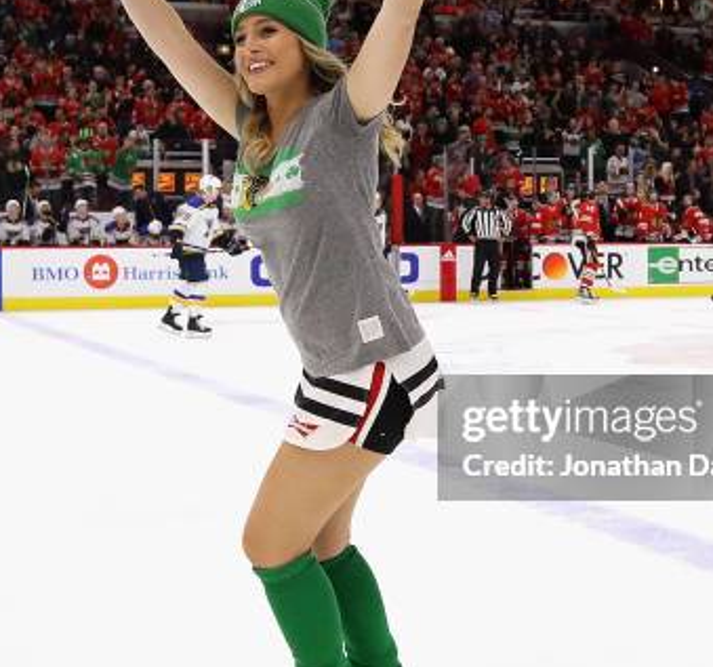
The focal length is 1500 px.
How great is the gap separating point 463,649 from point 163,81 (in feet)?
66.4

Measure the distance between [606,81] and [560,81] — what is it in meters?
1.17

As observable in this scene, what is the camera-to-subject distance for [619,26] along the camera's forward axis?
3138cm

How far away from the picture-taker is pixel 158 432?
8.46 metres

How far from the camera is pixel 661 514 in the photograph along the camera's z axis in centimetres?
611

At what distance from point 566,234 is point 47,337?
29.7 feet

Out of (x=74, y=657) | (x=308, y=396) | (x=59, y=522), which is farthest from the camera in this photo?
(x=59, y=522)

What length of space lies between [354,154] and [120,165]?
16.5 metres

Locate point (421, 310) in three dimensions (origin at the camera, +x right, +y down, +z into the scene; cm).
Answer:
(80, -29, 1856)

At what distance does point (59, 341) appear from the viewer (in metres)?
14.0

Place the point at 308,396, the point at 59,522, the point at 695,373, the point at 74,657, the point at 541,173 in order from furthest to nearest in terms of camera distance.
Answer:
the point at 541,173
the point at 695,373
the point at 59,522
the point at 74,657
the point at 308,396

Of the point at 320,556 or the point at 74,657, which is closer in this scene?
the point at 320,556

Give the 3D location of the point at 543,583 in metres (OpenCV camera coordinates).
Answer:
(0.61, 0.81, 4.97)

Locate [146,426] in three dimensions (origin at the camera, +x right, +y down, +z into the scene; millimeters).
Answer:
(-1223, 536, 8729)

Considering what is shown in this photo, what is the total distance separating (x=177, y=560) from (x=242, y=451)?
251cm

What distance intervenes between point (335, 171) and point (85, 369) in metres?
9.12

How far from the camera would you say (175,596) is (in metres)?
4.80

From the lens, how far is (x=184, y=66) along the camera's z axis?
3158mm

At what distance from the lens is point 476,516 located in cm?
610

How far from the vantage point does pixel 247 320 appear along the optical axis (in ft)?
54.7

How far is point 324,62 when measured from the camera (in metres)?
2.97

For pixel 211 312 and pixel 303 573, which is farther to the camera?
pixel 211 312

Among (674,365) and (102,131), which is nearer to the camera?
(674,365)
